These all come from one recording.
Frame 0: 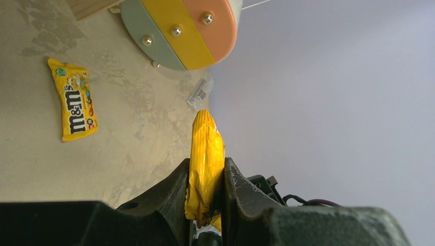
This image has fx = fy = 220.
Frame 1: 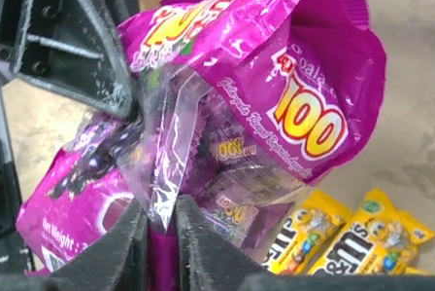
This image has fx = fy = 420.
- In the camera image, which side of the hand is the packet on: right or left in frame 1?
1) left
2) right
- 2
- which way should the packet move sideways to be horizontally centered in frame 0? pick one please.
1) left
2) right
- 2
